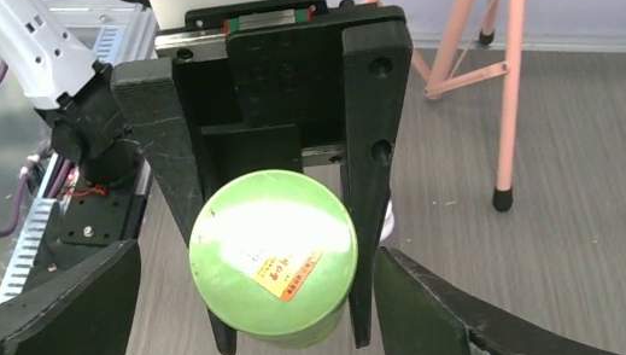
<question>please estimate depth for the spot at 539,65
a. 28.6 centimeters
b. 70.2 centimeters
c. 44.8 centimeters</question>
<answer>b</answer>
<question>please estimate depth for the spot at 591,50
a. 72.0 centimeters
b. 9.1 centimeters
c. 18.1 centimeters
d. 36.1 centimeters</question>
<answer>a</answer>
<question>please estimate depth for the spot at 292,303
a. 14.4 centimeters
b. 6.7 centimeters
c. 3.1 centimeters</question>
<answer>a</answer>
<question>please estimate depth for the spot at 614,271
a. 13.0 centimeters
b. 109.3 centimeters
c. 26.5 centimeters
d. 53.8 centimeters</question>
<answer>d</answer>
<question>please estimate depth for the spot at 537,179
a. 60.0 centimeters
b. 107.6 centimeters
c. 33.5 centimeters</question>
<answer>a</answer>
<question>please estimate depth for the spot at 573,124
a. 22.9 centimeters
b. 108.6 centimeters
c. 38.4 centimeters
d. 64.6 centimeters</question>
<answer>d</answer>
